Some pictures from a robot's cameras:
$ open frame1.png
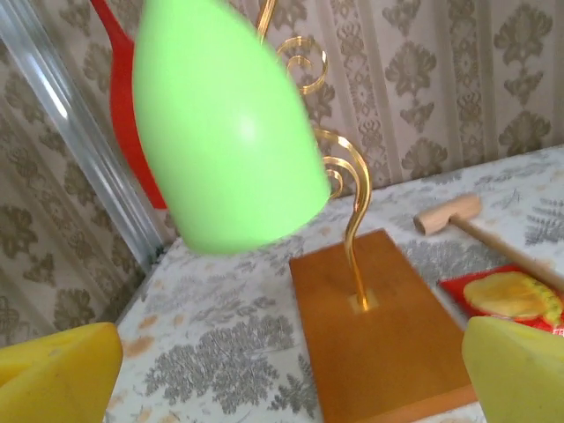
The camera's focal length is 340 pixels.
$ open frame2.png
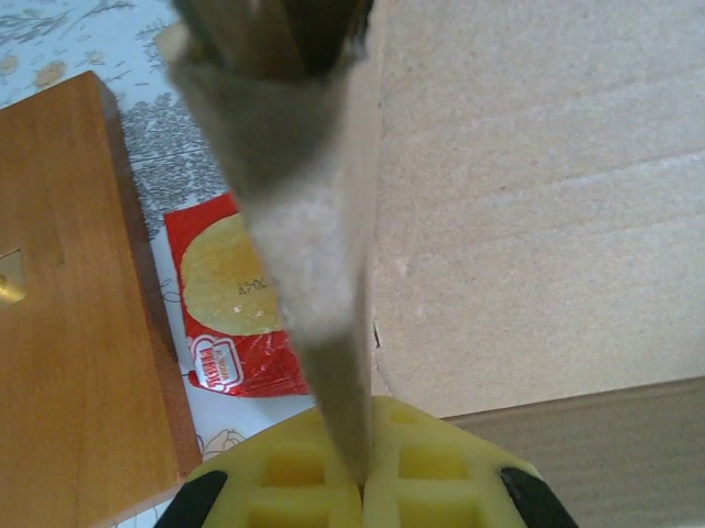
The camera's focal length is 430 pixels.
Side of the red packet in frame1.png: right.
